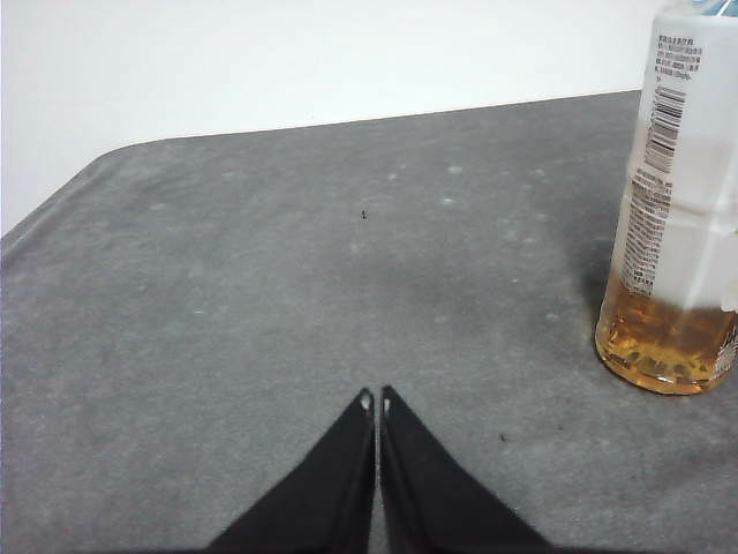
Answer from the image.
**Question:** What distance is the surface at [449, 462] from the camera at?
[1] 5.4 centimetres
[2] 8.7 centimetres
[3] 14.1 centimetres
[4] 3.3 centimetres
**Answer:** [2] 8.7 centimetres

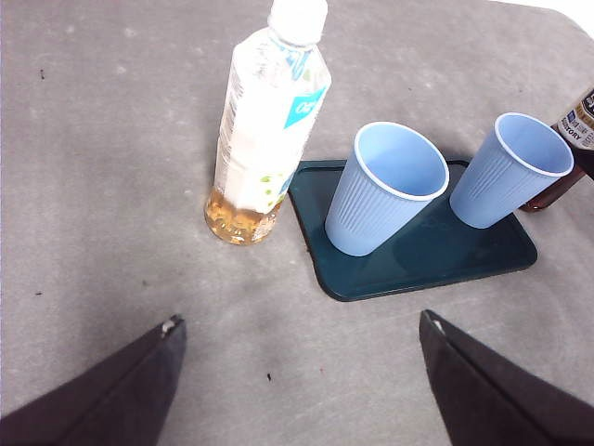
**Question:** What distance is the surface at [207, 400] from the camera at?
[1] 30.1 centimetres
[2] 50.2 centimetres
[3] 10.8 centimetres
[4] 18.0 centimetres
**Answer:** [1] 30.1 centimetres

